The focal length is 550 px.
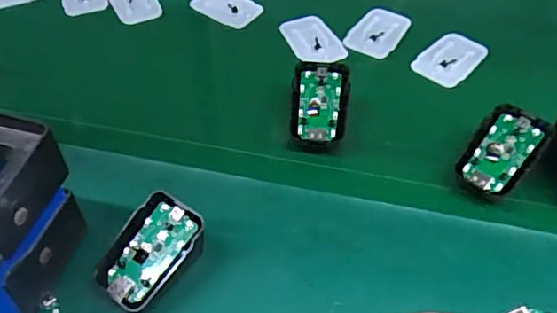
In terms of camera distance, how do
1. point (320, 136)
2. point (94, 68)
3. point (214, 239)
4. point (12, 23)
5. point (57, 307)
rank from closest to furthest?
point (57, 307) → point (214, 239) → point (320, 136) → point (12, 23) → point (94, 68)

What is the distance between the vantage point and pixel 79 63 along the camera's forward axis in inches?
32.19

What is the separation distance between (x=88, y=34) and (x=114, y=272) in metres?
0.592

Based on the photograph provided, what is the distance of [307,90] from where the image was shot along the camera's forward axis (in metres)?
0.438

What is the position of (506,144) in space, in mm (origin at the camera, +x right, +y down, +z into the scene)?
(163, -9, 404)

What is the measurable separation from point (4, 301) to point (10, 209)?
5.9cm

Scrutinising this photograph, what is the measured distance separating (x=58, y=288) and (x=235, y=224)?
0.122m

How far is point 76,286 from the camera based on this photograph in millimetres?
342

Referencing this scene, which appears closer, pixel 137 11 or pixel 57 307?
pixel 57 307

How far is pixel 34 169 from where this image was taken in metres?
0.292

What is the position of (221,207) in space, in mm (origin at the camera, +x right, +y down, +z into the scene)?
(-41, 36, 391)

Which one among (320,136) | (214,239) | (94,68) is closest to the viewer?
(214,239)

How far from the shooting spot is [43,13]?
2.456 feet

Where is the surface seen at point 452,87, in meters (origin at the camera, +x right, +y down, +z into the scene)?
(0.149, -0.059, 0.484)

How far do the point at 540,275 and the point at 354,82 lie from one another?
22.1 centimetres

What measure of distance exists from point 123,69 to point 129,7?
13.92 inches

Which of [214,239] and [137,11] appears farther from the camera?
[137,11]

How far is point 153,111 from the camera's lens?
3.110ft

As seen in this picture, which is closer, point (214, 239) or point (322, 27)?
point (214, 239)

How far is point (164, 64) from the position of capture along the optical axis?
3.108 ft

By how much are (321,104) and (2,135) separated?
9.05 inches

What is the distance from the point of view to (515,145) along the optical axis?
15.83 inches

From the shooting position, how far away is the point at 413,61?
1.667 ft
